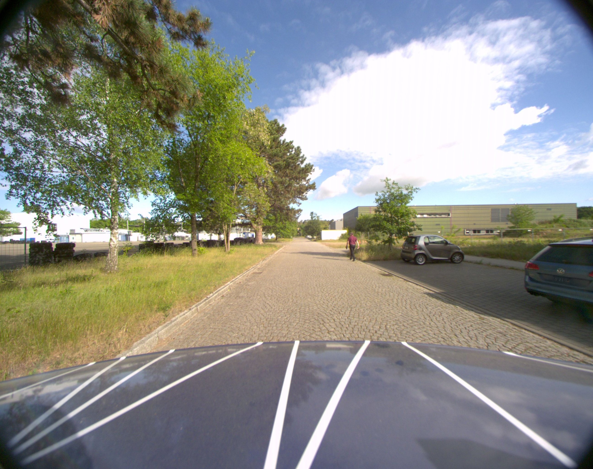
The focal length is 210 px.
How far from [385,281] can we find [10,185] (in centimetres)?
1254

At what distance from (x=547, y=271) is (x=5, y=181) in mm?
14275

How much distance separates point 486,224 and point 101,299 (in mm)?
87740

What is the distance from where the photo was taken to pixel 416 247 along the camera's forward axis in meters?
10.6

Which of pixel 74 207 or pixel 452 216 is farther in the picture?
pixel 452 216

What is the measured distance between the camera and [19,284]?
19.2ft

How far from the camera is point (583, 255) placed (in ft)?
12.5

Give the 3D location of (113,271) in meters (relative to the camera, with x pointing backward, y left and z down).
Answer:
(-7.38, 6.53, 1.21)

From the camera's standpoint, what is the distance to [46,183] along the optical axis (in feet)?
23.5

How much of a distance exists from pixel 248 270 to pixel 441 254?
31.7 feet

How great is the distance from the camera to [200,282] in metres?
6.66

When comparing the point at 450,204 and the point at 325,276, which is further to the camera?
the point at 450,204

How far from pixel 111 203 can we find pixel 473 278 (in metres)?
13.7

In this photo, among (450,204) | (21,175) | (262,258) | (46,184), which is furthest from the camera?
(450,204)

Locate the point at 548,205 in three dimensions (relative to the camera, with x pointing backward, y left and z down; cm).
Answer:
(-6475, -7804, -963)

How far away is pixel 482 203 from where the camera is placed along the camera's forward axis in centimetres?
6487

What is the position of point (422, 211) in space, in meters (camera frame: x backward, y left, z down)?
(-65.19, -39.02, -7.80)

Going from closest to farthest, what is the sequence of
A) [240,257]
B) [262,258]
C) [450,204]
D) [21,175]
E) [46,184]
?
[21,175] < [46,184] < [240,257] < [262,258] < [450,204]

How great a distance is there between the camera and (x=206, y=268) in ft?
29.4

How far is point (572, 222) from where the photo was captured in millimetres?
48228

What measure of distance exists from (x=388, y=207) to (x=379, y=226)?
1.47 metres

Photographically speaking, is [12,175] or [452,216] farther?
[452,216]

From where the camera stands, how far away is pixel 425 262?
34.5 feet
